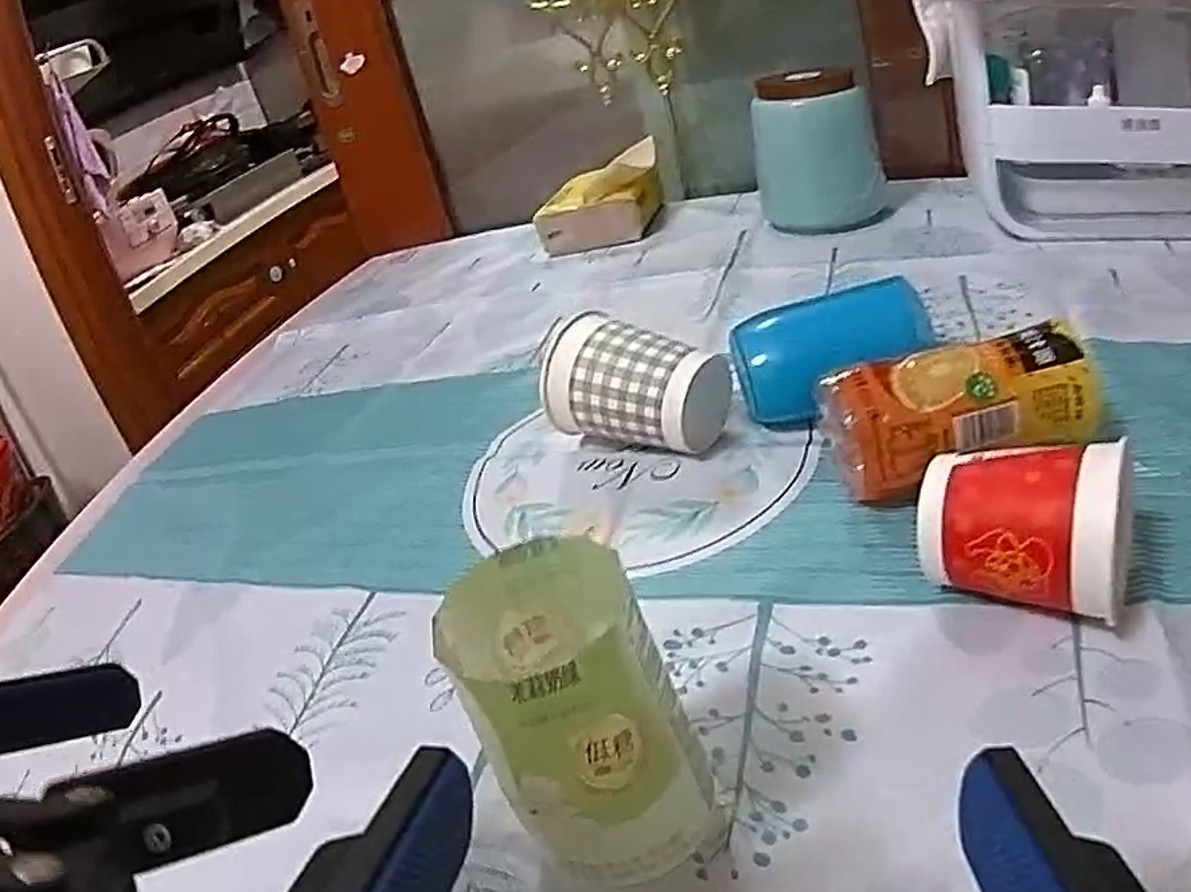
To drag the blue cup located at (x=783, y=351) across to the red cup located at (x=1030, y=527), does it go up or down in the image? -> down
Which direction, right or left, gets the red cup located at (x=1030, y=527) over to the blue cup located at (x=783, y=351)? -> left
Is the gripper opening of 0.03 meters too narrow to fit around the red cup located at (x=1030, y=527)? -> yes
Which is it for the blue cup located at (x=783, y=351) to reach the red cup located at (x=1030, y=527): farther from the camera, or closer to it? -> closer
